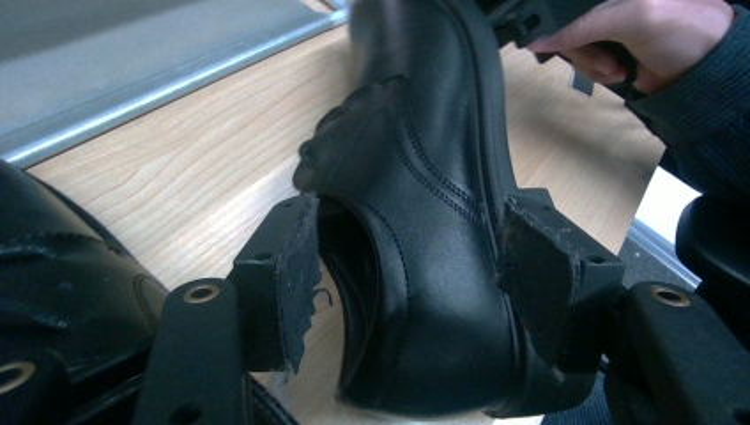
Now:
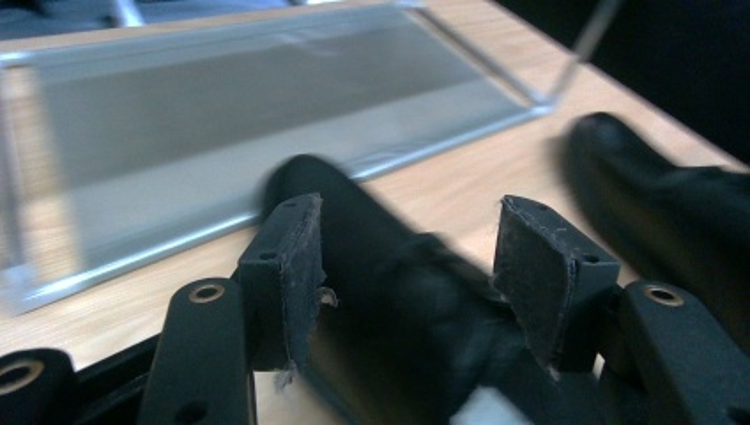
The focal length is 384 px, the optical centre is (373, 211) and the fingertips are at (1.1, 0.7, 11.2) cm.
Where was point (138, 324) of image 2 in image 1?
out of view
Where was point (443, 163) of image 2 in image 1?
[205, 99]
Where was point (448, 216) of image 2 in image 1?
[205, 176]
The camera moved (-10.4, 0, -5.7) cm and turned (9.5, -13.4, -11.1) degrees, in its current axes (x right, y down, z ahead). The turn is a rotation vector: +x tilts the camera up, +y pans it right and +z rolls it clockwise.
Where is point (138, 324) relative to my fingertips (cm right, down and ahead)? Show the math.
Same point in image 1: out of view, so can't triangulate
Depth by eye ≈ 22.2 cm
Right of the camera = (x - centre x) * depth / focal length = (138 - 373) * 22.2 / 384 = -13.6 cm
Down from the camera = (y - centre y) * depth / focal length = (324 - 211) * 22.2 / 384 = 6.5 cm
Offset = (right, down, depth) - fingertips = (-13.6, 6.5, 22.2) - (1.1, 0.7, 11.2) = (-14.7, 5.8, 11.0) cm
Between the fingers? no
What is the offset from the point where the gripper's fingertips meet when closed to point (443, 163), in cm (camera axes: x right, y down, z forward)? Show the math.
Same point in image 1: (205, 99)
Lens distortion: small
Without the rotation = (205, 99) rotated by (-9.5, 13.4, 11.1) degrees = (323, 151)
Disparity in x = 323 - 443 = -120 px
Pixels from centre = 323 - 373 = -50 px
Depth = (focal length * move right - pixels from centre * move ahead) / disparity = (384 * (-10.4) - (-50) * (-5.7)) / (-120) = (-3993.6 - 285) / (-120) = -4278.6 / (-120) = 35.7 cm
Right of the camera = (x - centre x) * depth / focal length = (443 - 373) * 35.7 / 384 = 6.5 cm
Down from the camera = (y - centre y) * depth / focal length = (163 - 211) * 35.7 / 384 = -4.5 cm
Offset = (right, down, depth) - fingertips = (6.5, -4.5, 35.7) - (1.1, 0.7, 11.2) = (5.4, -5.2, 24.5) cm
Between the fingers? no
